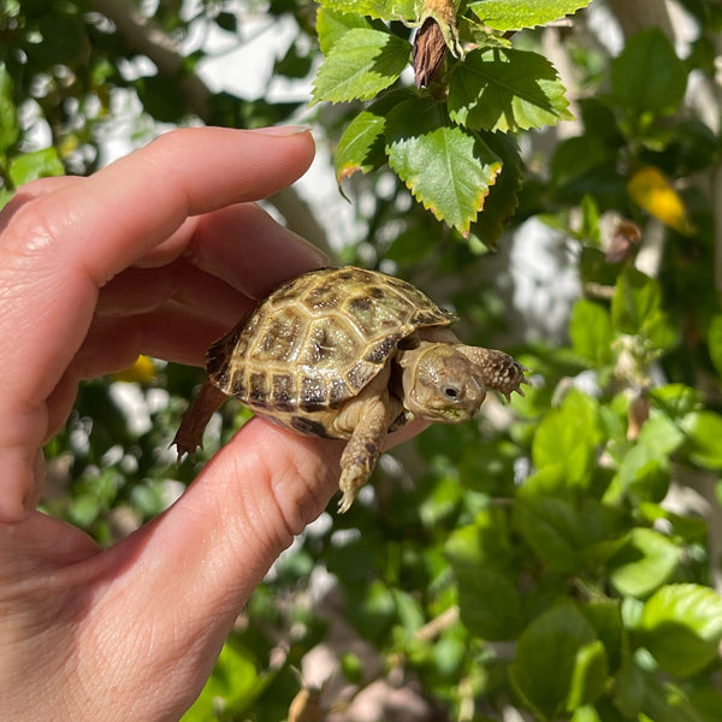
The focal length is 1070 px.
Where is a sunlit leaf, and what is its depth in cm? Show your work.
Pixel: (439, 160)
Edges: (398, 104), (478, 212)
Size in pixels = √((478 - 398)² + (212 - 104)²) = 134 px
Physical size ≈ 2.1 cm
Distance = focal length × physical size / size in pixels = 1070 × 2.1 / 134 = 16.8 cm
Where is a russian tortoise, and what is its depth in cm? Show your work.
Pixel: (349, 365)
Edges: (209, 370), (522, 367)
Size in pixels = √((522 - 209)² + (370 - 367)²) = 313 px
Physical size ≈ 5.6 cm
Distance = focal length × physical size / size in pixels = 1070 × 5.6 / 313 = 19.1 cm
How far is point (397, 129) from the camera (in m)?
0.167
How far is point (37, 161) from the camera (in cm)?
20.9
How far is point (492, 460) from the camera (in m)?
0.237
